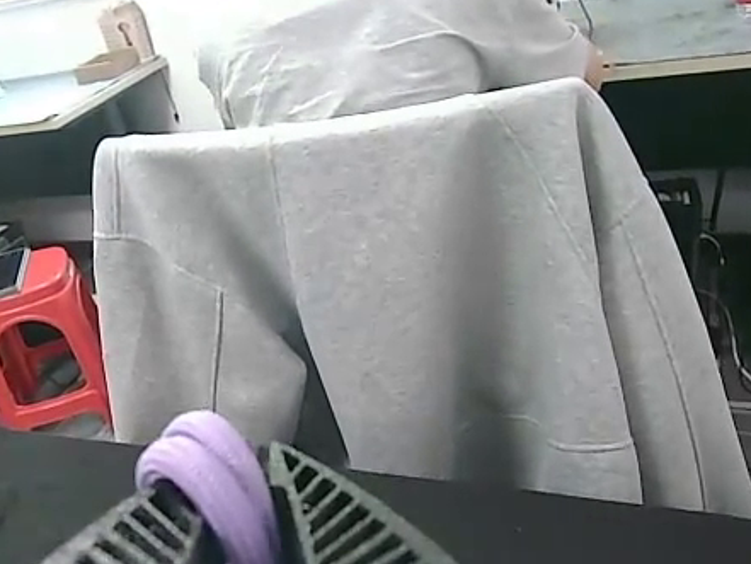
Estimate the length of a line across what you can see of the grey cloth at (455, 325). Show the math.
Physical size: about 53.5 cm
Endpoints: (109, 371), (691, 294)
Apparent size = sqrt((691 - 109)^2 + (371 - 294)^2) = 587 px
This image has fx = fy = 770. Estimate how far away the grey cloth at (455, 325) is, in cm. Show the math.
Depth = focal length * physical size / apparent size = 770 * 53.5 / 587 = 70.2 cm
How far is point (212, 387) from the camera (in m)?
0.748
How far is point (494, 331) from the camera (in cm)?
69.3
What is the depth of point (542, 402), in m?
0.696
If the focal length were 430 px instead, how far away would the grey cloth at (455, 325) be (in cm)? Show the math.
Depth = focal length * physical size / apparent size = 430 * 53.5 / 587 = 39.2 cm
